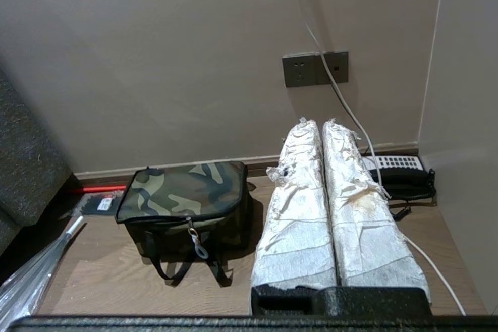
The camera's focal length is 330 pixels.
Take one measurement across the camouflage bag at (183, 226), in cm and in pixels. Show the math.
Physical span ≈ 28.8 cm
Edges: (183, 166), (183, 275)
Apparent span = 275 − 166 = 109 px
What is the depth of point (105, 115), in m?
0.97
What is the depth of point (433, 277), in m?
0.77
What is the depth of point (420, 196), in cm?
92.7
